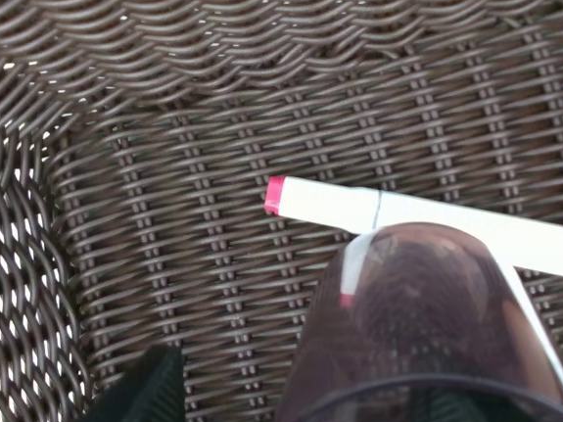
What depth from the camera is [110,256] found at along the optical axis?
258mm

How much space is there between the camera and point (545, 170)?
0.794ft

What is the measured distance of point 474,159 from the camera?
0.800 feet

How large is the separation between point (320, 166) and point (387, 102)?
38 millimetres

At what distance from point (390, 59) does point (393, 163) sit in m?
0.04

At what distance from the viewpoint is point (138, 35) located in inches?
8.86

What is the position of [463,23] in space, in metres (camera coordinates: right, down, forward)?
(0.072, -0.074, 0.238)

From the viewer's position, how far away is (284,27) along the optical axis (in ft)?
0.76

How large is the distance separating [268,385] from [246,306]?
0.03 metres

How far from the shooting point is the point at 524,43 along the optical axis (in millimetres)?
240

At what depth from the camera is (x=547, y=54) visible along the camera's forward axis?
0.786 feet

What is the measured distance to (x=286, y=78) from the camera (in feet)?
0.81

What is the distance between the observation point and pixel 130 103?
0.822 ft

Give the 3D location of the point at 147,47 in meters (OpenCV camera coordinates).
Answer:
(-0.052, -0.063, 0.230)

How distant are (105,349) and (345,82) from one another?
152mm

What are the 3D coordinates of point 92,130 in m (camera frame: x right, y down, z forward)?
(-0.080, -0.034, 0.254)

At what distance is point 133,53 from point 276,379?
0.14m
